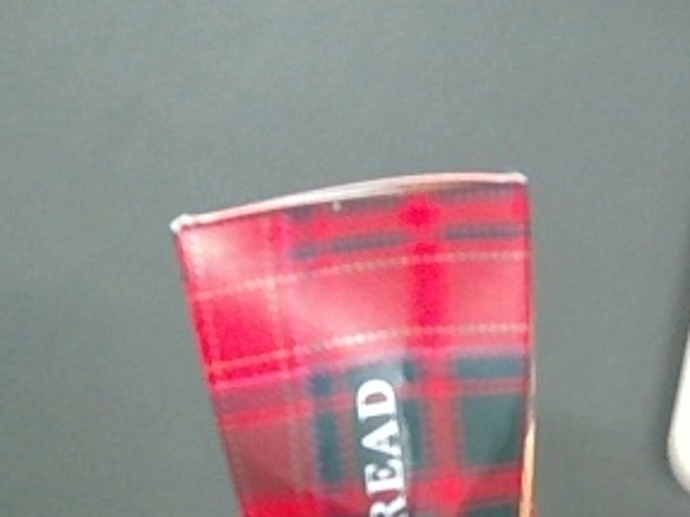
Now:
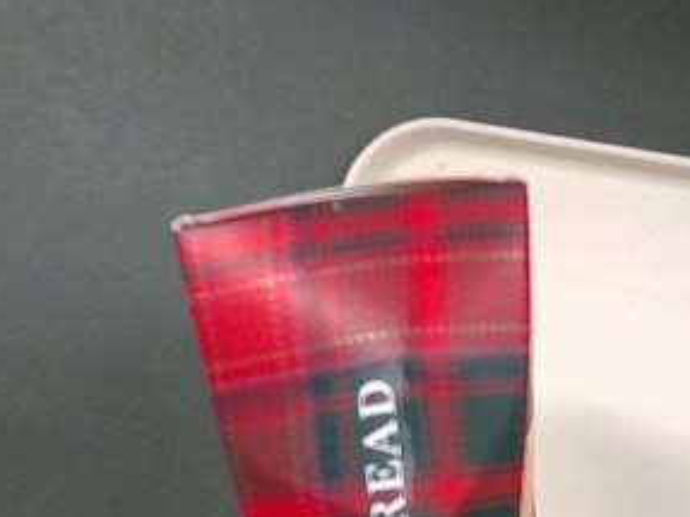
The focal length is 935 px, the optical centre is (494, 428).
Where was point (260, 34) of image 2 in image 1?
out of view
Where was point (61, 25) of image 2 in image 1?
out of view
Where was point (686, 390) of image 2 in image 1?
out of view
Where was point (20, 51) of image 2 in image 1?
out of view
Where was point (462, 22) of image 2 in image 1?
out of view
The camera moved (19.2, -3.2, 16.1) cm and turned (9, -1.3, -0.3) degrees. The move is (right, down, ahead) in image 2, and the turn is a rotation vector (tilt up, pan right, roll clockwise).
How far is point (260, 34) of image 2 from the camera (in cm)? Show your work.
Same point in image 1: out of view, so can't triangulate
Estimated depth: about 33.5 cm
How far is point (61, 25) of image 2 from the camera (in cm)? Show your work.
Same point in image 1: out of view, so can't triangulate
Estimated depth: about 33.5 cm
